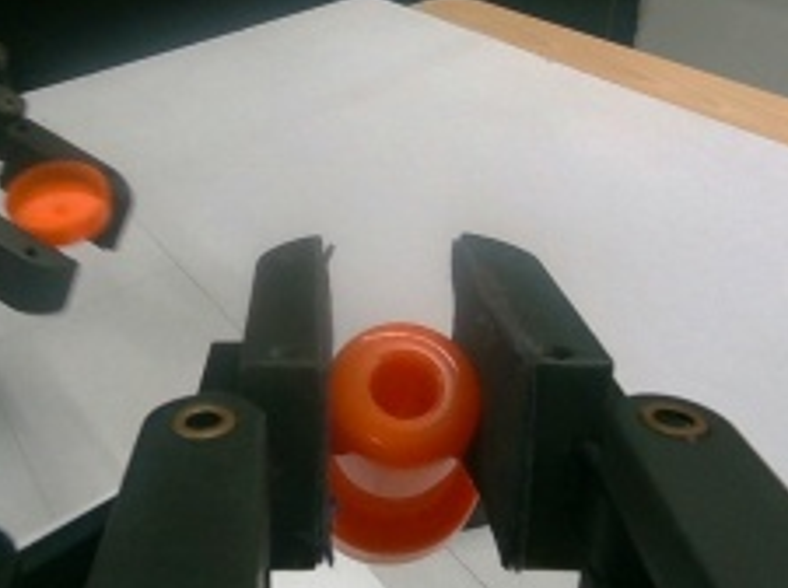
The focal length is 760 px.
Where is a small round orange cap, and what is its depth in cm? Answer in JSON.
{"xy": [57, 204], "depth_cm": 19.9}
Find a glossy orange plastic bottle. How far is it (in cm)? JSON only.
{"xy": [401, 432], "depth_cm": 8.8}
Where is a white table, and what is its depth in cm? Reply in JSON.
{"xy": [635, 222], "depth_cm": 34.9}
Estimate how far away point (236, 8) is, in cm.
77.8
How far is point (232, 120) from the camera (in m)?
0.458
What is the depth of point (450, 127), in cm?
43.5
